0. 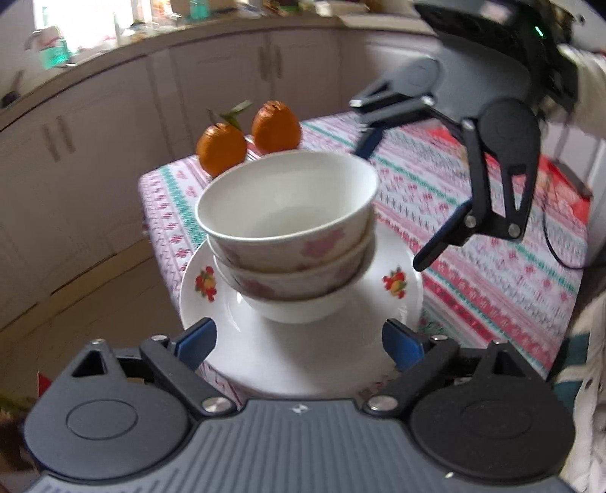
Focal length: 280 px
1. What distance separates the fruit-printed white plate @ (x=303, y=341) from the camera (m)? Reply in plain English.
Its depth is about 0.198 m.
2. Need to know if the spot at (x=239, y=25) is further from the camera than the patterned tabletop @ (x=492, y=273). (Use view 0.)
yes
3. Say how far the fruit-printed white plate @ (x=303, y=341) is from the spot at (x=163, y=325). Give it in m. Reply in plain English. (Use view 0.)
Looks like 0.862 m.
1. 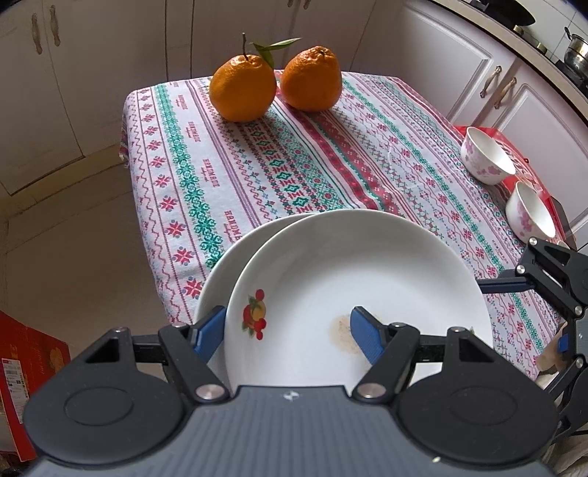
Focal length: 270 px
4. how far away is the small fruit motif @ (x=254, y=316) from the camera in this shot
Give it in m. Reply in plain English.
0.147 m from the camera.
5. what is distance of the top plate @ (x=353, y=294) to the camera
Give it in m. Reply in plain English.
Maybe 0.178 m.
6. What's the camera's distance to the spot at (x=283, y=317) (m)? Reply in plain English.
I'd say 0.159 m.
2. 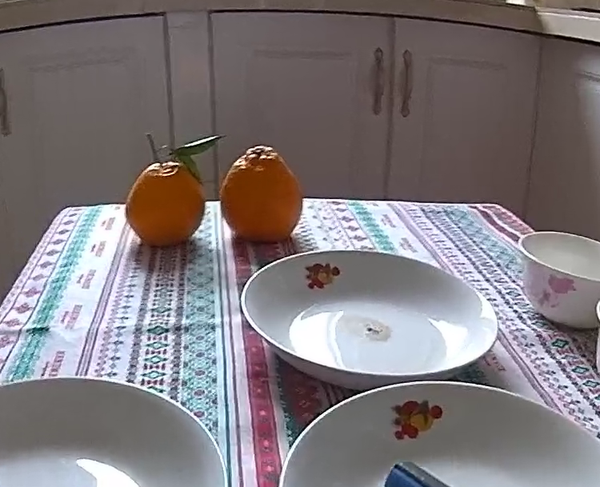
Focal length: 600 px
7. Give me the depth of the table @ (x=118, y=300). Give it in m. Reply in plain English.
Roughly 0.473 m.
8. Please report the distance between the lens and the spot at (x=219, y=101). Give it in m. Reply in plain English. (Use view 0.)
Estimated at 0.923 m.
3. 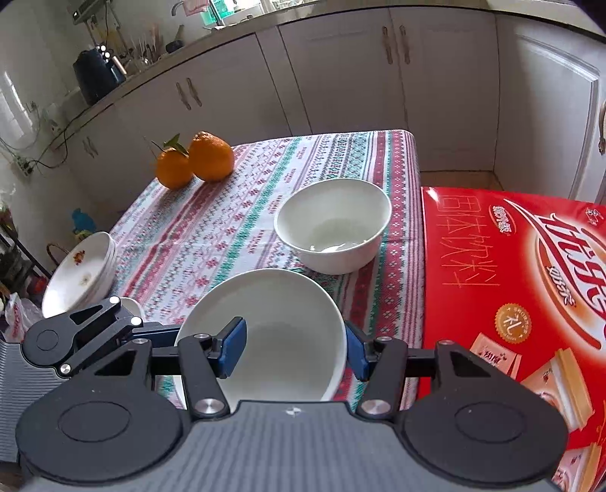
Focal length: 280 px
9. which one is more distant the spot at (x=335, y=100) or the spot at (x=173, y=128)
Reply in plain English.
That would be the spot at (x=173, y=128).
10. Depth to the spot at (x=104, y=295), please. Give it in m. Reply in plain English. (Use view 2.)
0.480 m, roughly.
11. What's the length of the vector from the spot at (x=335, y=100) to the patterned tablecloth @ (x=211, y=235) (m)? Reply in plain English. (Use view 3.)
About 0.820 m, straight-line.
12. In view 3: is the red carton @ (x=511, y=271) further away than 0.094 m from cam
yes
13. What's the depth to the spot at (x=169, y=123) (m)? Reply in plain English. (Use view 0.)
It's about 0.857 m away.
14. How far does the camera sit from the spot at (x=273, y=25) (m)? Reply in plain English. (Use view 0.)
0.810 m, roughly.
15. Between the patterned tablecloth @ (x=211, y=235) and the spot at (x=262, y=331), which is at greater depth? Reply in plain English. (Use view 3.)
The farther one is the patterned tablecloth @ (x=211, y=235).
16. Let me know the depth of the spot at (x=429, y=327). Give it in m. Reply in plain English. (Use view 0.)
About 0.218 m.
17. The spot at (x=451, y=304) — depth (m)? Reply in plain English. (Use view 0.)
I'd say 0.232 m.
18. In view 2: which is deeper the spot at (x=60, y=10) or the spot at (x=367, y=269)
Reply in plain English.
The spot at (x=60, y=10) is further.
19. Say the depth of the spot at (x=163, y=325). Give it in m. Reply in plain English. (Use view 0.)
Somewhere near 0.889 m.
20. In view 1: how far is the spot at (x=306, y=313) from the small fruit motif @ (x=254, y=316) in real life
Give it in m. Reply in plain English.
The distance is about 0.035 m.
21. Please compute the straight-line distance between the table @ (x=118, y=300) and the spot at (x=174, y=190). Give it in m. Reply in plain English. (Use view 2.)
Estimated: 0.135 m.
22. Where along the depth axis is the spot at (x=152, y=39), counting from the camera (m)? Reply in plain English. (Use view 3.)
Roughly 1.112 m.
